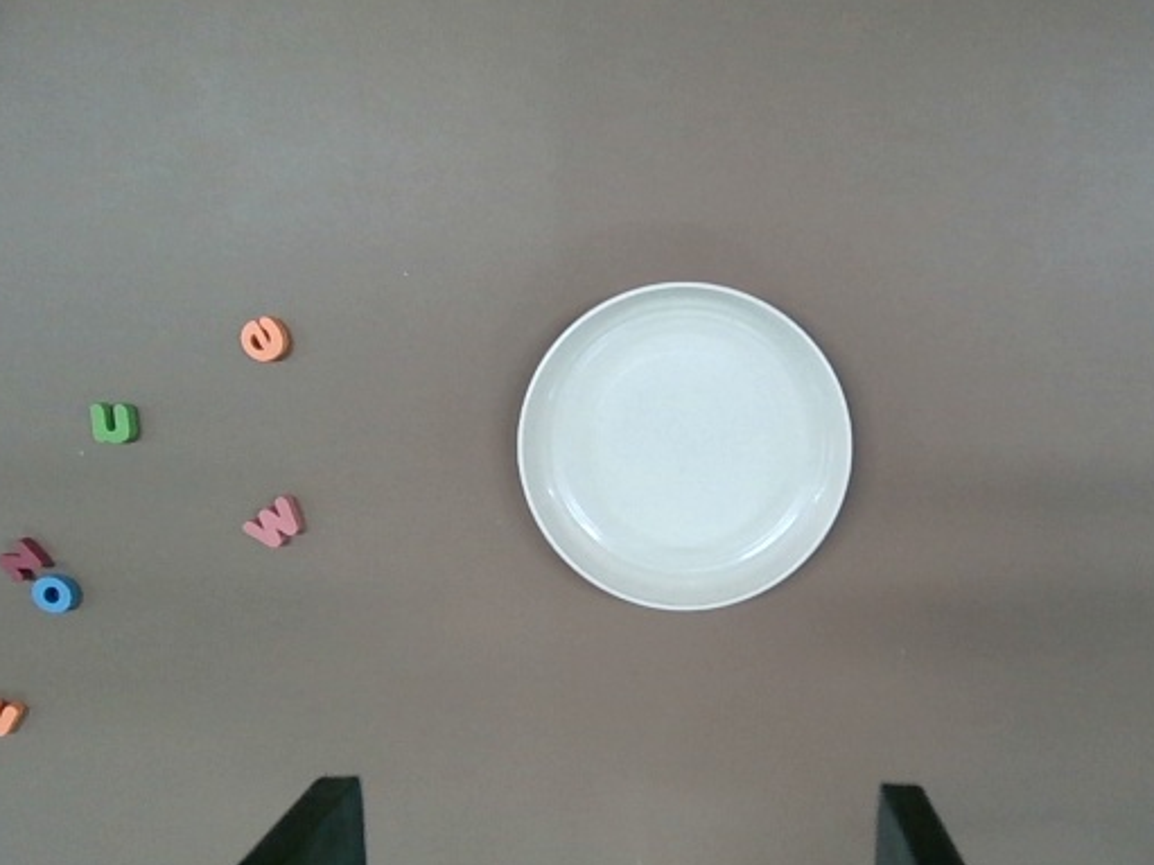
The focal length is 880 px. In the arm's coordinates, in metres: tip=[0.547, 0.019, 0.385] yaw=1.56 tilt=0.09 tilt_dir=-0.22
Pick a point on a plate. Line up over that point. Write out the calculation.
Plate: at (683, 418)
Spot straight below the gripper: (672, 455)
Offset right in the image ≈ 0.007 m
Offset up in the image ≈ 0.022 m
Image right, in the arm's axes = (cos(yaw), sin(yaw)) = (cos(1.56), sin(1.56)) = (0.011, 1.000)
Image up, in the arm's axes = (-sin(yaw), cos(yaw)) = (-1.000, 0.011)
Move = offset right * image right + offset up * image up = 0.007 * (0.011, 1.000) + 0.022 * (-1.000, 0.011) = (-0.022, 0.007) m
New position = tip + move = (0.547, 0.019) + (-0.022, 0.007) = (0.525, 0.026) m
Length of the move = sqrt((-0.022)^2 + 0.007^2) = 0.023 m
Lined up before moving (within 0.02 m)? 0.023 >= 0.02, so no
